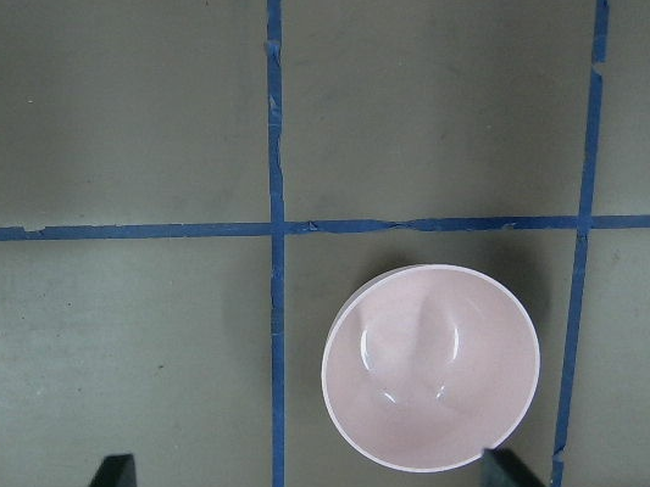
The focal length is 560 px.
Edge to edge, the bowl spans 147 mm.
The camera sees the bowl at a depth of 445 mm.
